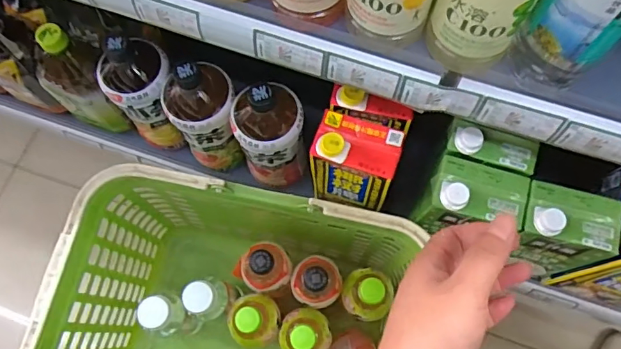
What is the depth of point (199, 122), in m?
0.574
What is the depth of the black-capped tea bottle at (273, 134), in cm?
60.0
